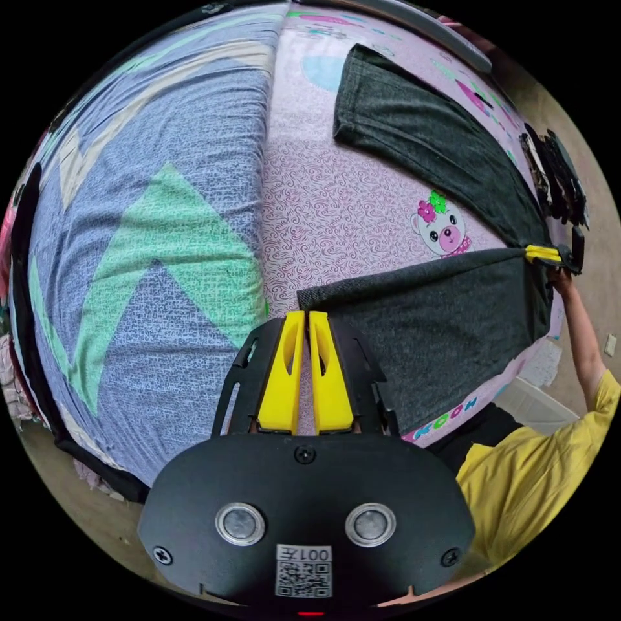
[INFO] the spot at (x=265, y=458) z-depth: 1.7 inches
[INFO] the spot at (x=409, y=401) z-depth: 9.1 inches
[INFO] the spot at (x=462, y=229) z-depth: 7.1 inches
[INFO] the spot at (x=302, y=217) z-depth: 5.8 inches
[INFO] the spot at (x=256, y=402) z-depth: 2.6 inches
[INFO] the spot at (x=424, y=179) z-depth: 6.1 inches
